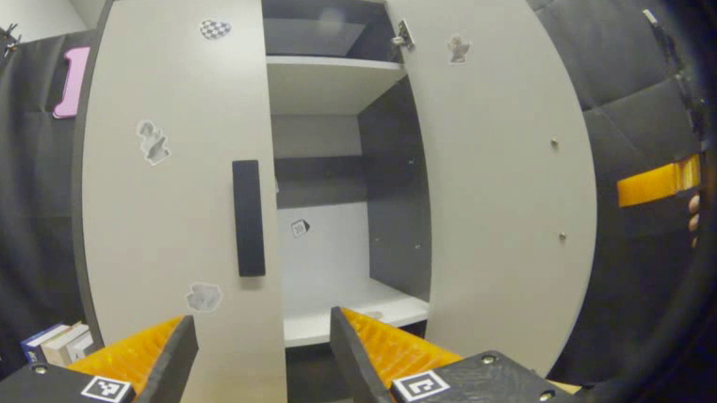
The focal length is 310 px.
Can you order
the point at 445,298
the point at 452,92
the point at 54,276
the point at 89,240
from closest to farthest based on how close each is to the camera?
1. the point at 89,240
2. the point at 452,92
3. the point at 445,298
4. the point at 54,276

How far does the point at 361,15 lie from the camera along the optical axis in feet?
1.609

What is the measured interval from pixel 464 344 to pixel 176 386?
0.404m

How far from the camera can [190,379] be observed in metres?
0.298

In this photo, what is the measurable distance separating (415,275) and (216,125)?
442 mm

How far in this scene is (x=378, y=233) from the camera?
2.215 ft

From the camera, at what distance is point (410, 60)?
0.447 meters

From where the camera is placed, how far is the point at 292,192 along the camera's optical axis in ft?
2.226

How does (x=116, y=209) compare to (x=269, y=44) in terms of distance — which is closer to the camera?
(x=116, y=209)

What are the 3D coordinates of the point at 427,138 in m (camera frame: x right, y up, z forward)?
(0.113, 0.107, 0.461)

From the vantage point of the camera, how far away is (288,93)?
511 millimetres

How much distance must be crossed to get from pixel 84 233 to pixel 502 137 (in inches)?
20.24

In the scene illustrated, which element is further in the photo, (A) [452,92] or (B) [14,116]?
(B) [14,116]

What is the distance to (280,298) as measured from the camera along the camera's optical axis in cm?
34.8

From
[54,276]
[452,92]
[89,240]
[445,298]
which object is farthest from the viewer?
[54,276]

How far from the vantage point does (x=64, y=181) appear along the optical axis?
1.907 ft

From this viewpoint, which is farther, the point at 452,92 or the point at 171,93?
the point at 452,92

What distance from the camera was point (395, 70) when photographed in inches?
18.61

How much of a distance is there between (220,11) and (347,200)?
1.719ft

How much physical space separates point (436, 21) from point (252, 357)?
22.78 inches

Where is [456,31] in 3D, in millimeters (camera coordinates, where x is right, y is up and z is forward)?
(151, 240, 328)

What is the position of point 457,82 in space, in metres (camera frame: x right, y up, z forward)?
(0.144, 0.170, 0.362)

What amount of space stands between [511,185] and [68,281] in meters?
1.115
